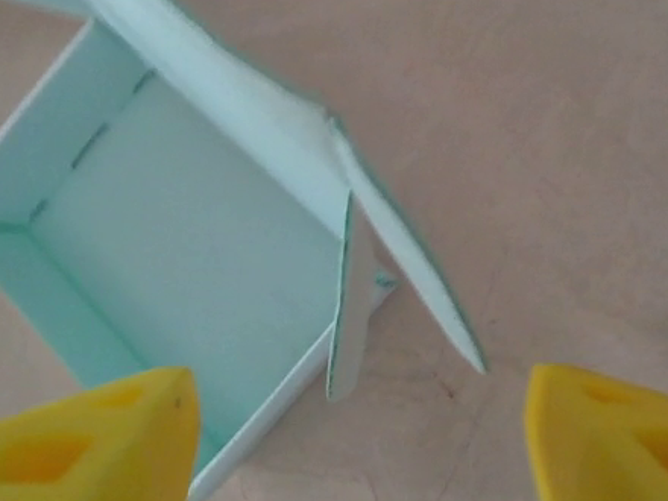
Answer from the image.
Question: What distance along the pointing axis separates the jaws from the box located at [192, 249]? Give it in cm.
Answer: about 14.7 cm

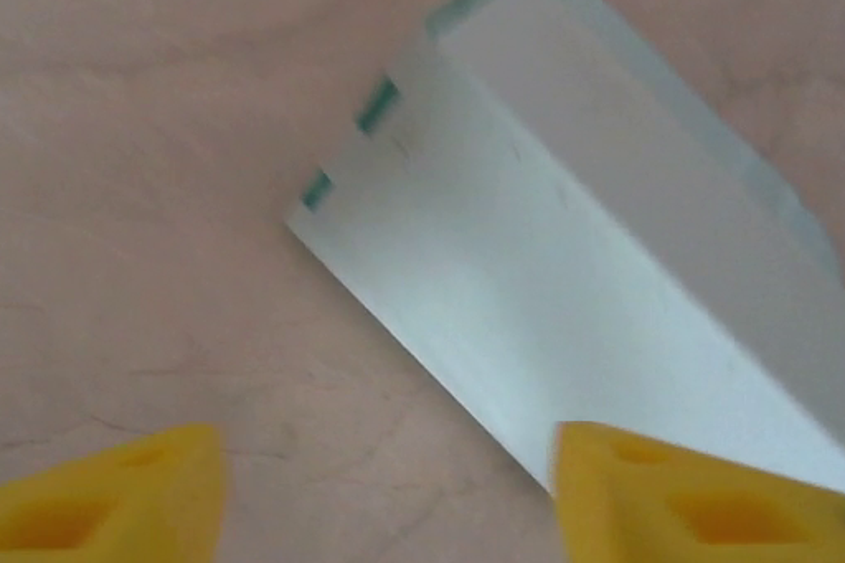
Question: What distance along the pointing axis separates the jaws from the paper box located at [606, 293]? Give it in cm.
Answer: about 5.5 cm

